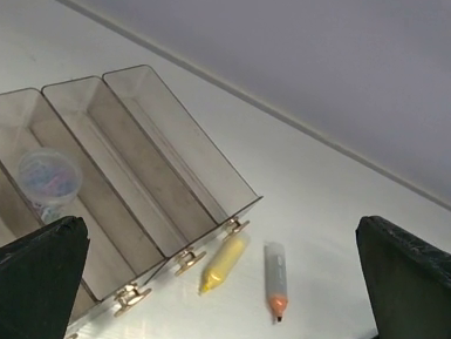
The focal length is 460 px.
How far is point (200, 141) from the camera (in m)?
0.565
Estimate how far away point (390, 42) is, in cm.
69.8
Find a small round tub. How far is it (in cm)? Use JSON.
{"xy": [47, 180], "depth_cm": 42.4}
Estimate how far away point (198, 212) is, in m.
0.501
